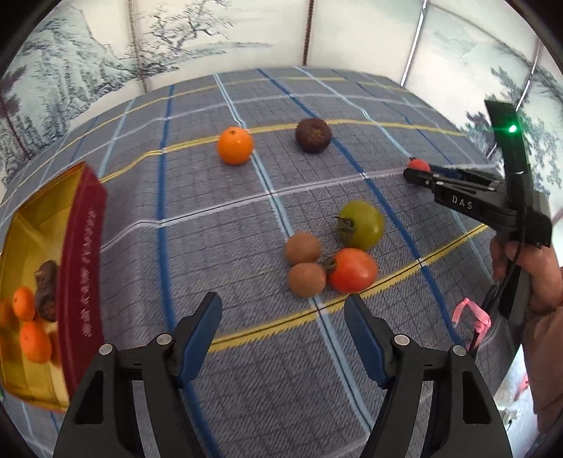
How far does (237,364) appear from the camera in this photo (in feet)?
0.398

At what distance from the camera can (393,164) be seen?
9.28 inches

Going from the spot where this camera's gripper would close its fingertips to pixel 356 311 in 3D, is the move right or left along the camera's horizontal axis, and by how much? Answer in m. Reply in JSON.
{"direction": "right", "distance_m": 0.035}

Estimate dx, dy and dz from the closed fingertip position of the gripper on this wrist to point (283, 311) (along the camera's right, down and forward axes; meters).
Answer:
(0.001, 0.015, 0.012)

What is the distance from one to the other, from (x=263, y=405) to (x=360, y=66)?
35.88 inches

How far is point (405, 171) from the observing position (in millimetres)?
211

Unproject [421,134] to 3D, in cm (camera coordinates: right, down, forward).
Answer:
(25.5, -19.1, 30.1)

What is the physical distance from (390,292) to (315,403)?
0.332 feet

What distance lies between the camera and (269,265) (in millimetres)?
159

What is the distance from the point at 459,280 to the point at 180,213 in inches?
10.87

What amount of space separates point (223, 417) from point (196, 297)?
8.8cm

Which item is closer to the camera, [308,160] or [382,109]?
[308,160]

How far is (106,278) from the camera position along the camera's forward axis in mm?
140

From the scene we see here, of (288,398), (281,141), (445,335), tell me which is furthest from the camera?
(281,141)

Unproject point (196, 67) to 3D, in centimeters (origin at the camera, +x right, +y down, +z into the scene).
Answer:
(-24.5, -48.6, 43.4)

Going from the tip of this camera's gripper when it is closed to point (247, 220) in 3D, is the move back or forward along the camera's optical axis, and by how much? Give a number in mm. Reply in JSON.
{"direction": "forward", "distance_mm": 48}

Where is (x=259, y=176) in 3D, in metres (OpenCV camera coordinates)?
(-0.022, -0.061, 0.205)

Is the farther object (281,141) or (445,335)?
(281,141)

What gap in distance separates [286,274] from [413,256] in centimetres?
11.6

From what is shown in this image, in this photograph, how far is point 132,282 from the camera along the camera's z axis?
130mm

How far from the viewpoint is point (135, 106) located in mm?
311

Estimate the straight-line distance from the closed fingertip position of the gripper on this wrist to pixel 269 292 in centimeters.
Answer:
2.0

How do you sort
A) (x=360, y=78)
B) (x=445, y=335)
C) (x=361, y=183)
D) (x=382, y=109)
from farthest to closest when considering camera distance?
(x=360, y=78) → (x=382, y=109) → (x=361, y=183) → (x=445, y=335)

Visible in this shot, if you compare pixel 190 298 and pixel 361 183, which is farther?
pixel 361 183

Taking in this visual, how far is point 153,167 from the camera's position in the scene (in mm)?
205

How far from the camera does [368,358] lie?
73 mm

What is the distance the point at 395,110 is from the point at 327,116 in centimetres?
19.3
